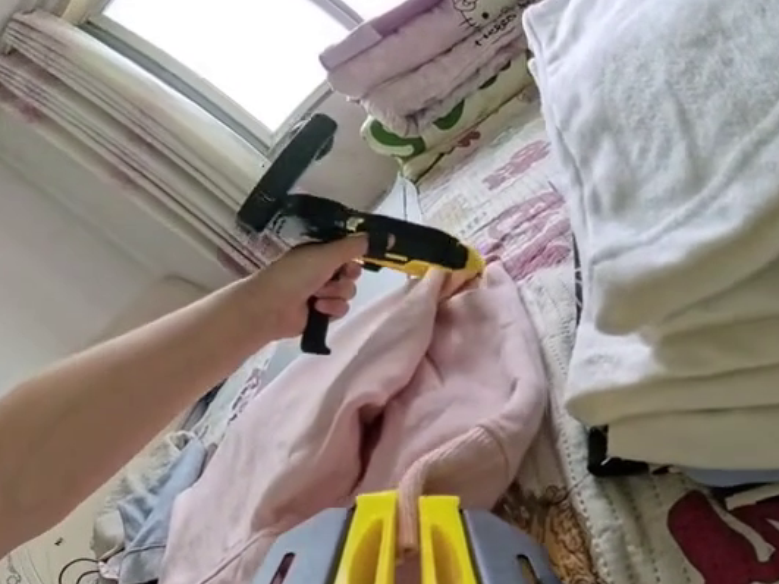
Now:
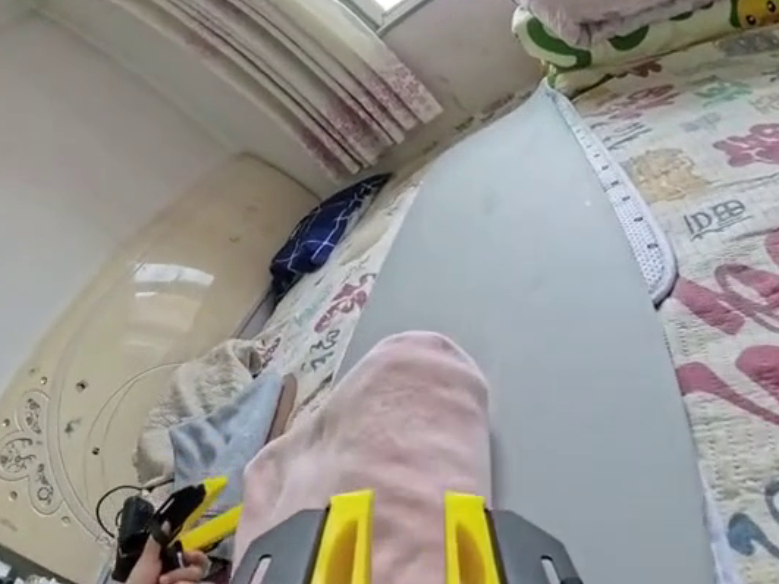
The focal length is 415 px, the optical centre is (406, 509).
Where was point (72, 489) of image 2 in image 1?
[38, 577]
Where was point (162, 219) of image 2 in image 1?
[102, 339]
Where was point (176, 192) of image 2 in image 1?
[113, 315]
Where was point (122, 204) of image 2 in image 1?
[67, 327]
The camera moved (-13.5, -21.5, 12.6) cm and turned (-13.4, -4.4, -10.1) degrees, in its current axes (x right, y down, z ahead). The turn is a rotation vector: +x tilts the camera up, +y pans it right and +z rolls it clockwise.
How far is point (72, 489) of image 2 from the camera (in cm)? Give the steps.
Same point in image 1: (38, 577)
Lens distortion: too large to triangulate
Depth ~ 119.4 cm
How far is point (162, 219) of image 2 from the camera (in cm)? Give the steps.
Same point in image 1: (102, 339)
Lens distortion: too large to triangulate
Depth ~ 150.6 cm
